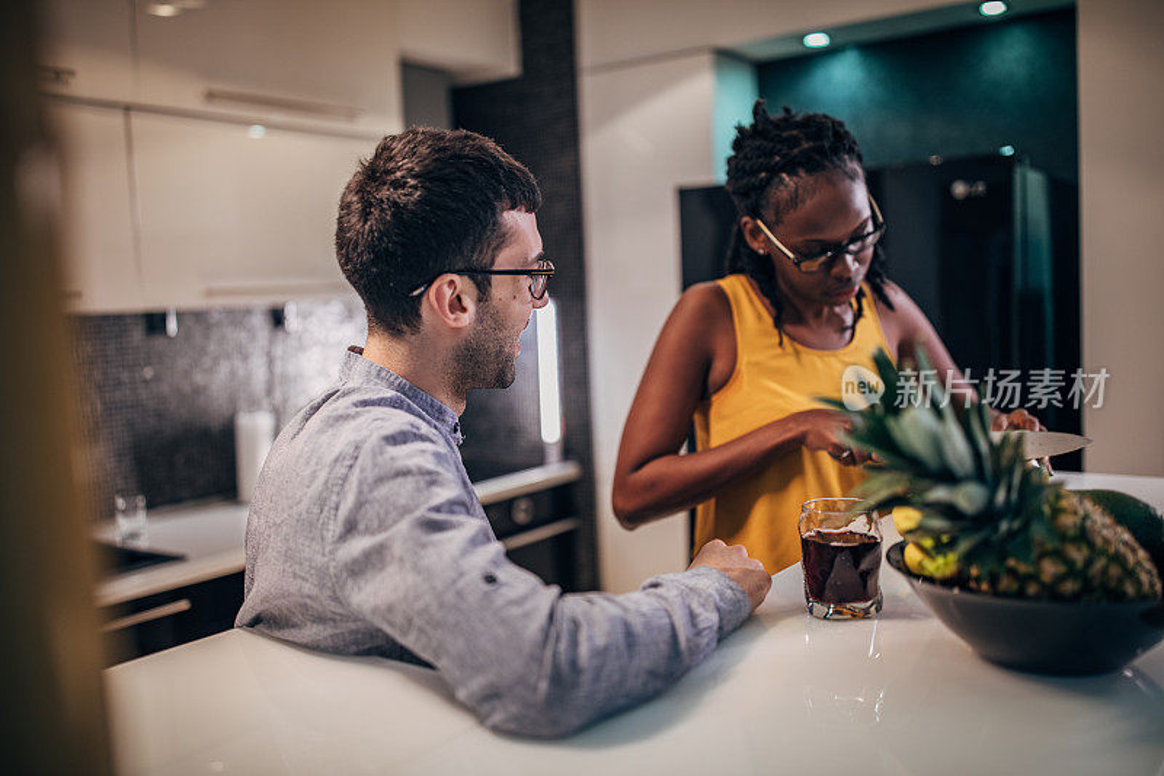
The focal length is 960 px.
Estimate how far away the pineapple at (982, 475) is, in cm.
87.0
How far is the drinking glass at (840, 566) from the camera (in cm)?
114.5
